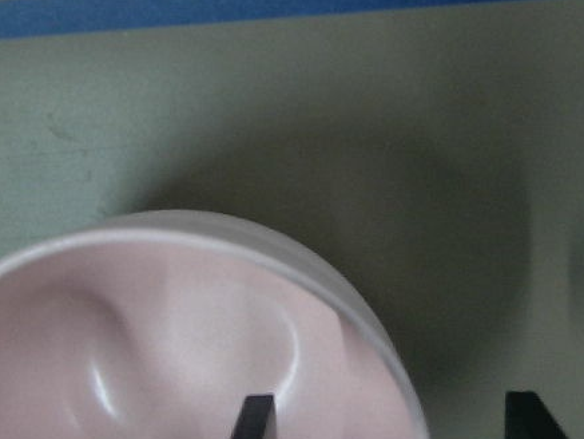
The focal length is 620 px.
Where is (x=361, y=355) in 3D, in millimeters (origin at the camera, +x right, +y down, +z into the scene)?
(19, 37, 168)

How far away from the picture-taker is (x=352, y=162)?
172mm

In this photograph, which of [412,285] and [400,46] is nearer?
[400,46]

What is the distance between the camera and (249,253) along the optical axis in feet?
0.41

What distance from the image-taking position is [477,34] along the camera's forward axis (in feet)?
0.51

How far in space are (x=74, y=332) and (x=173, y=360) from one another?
0.100ft

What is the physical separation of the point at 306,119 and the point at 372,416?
82mm

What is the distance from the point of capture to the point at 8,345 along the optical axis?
0.549ft

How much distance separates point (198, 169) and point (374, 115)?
52mm

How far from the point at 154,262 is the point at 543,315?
116 mm

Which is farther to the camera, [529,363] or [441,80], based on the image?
[529,363]

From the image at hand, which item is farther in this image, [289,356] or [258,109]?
[289,356]

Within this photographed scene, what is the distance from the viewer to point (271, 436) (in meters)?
0.15

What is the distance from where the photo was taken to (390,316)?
0.19 m

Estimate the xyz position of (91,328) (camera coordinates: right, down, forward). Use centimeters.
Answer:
(-5.9, 3.2, 19.1)

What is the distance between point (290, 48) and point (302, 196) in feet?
0.13

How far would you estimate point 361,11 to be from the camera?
0.519 ft

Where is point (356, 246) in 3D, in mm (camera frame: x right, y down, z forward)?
(19, 8, 180)

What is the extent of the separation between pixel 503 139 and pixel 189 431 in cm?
13.2

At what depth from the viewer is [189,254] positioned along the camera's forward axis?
18.3 centimetres

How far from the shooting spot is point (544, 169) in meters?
0.17
